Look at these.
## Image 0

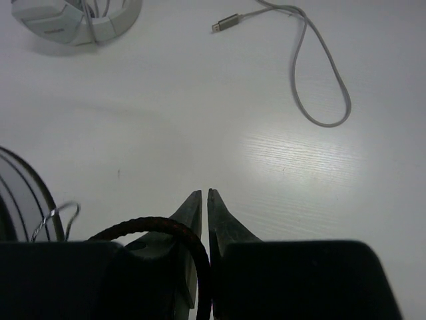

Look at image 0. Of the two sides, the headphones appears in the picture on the left.
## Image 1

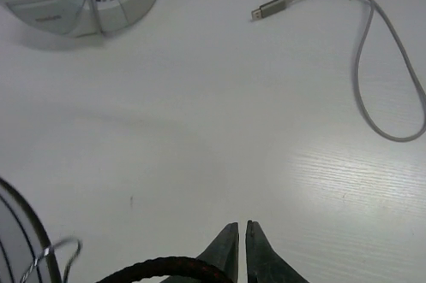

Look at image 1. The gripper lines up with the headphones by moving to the left.
